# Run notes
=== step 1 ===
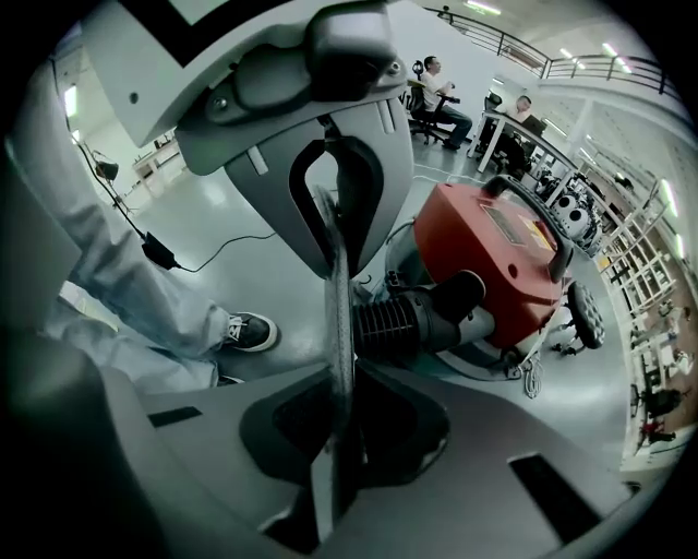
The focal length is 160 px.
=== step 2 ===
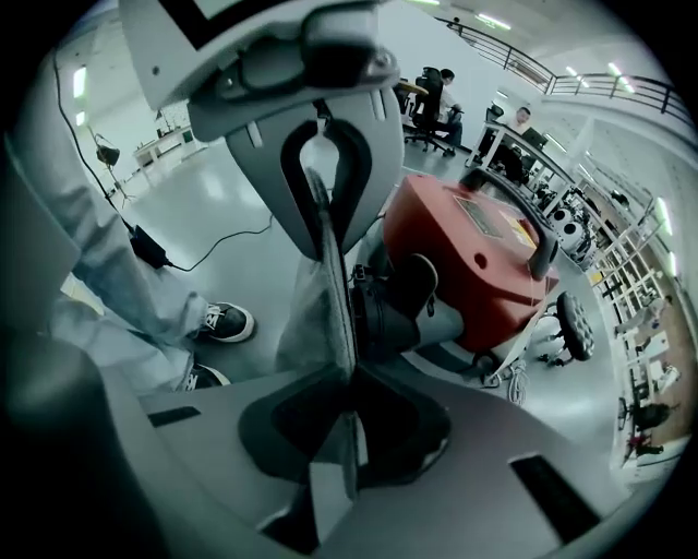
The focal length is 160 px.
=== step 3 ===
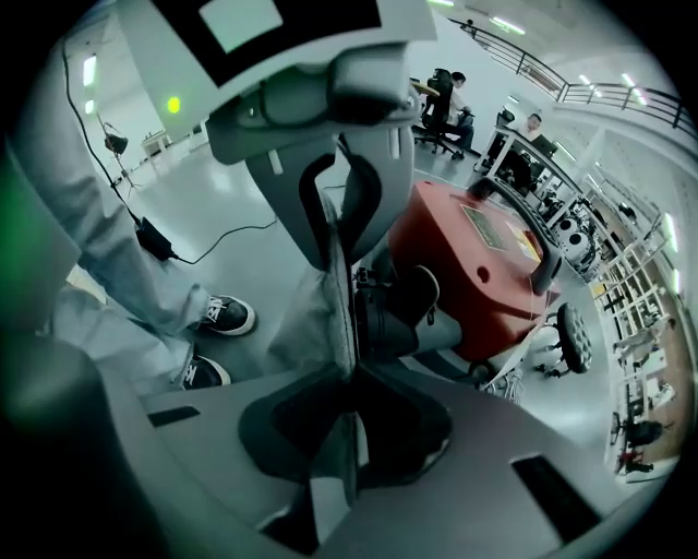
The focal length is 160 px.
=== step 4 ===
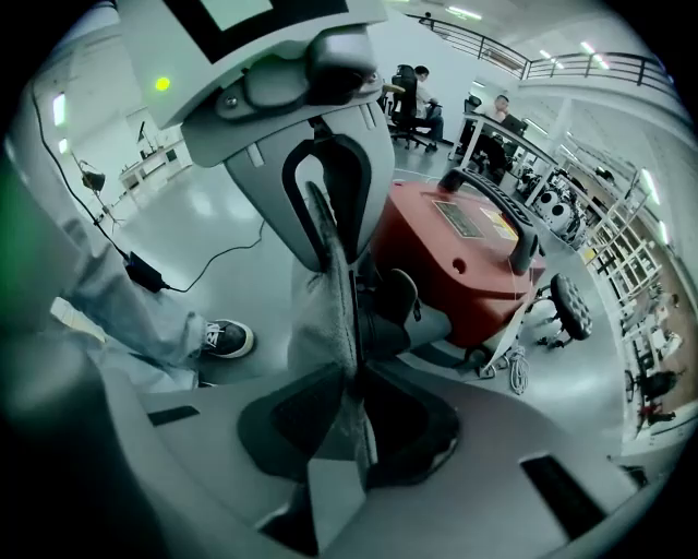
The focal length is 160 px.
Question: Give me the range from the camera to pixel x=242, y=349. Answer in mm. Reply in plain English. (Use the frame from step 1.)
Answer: Close to 426 millimeters.

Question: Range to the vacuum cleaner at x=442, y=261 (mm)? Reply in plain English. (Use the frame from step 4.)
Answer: Estimated at 111 millimeters.

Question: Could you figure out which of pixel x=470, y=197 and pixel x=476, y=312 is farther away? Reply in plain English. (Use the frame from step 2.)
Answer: Pixel x=470, y=197, it's more distant.

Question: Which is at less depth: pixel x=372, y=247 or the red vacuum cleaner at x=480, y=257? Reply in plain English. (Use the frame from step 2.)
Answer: Pretty sure it's the red vacuum cleaner at x=480, y=257.

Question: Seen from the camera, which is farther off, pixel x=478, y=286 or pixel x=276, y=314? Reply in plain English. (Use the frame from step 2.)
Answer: Pixel x=276, y=314, by depth.

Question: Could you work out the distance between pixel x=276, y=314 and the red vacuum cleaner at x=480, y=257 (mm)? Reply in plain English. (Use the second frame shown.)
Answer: It's about 526 millimeters.

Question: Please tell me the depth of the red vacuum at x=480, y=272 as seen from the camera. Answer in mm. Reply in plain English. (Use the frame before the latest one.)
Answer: It's 101 millimeters away.

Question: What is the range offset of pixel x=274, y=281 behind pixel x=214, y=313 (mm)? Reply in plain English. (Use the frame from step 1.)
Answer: Around 194 millimeters deeper.

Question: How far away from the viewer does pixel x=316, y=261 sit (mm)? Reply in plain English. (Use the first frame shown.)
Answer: I'd estimate 109 millimeters.

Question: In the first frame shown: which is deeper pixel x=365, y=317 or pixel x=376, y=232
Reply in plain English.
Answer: Pixel x=365, y=317 sits farther back.

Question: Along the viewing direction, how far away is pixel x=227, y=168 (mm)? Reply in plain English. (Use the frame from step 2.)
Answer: The camera is 969 millimeters from pixel x=227, y=168.

